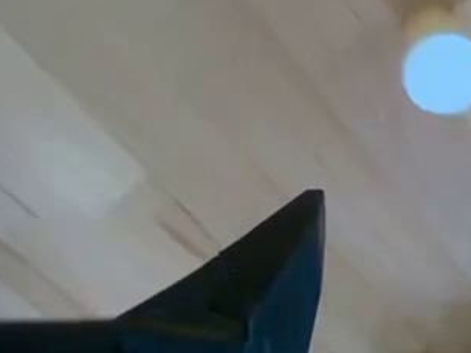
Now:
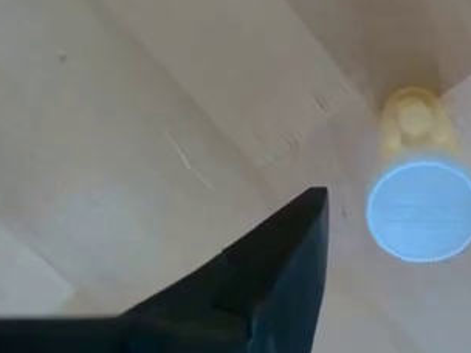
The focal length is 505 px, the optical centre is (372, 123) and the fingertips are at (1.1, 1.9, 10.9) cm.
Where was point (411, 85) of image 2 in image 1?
[429, 2]
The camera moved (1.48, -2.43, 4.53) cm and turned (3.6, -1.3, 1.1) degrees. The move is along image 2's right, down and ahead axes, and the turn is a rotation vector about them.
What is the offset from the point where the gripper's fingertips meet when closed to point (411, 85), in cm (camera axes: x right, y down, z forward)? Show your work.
Match in image 1: (429, 2)
Lens distortion: small
Corrected for the turn = (429, 2) rotated by (-3.6, 1.3, -1.1) degrees = (438, 34)
Shift in y = 34 - 85 = -51 px
Pixels from centre = 34 - 123 = -89 px
Depth = (focal length * move down - pixels from centre * move ahead) / shift = (505 * (-2.43) - (-89) * 4.53) / (-51) = (-1227.15 - (-403.17)) / (-51) = -823.98 / (-51) = 16.2 cm
Right of the camera = (x - centre x) * depth / focal length = (411 - 372) * 16.2 / 505 = 1.3 cm
Down from the camera = (y - centre y) * depth / focal length = (85 - 123) * 16.2 / 505 = -1.2 cm
Offset = (right, down, depth) - fingertips = (1.3, -1.2, 16.2) - (1.1, 1.9, 10.9) = (0.2, -3.1, 5.3) cm
Between the fingers? no
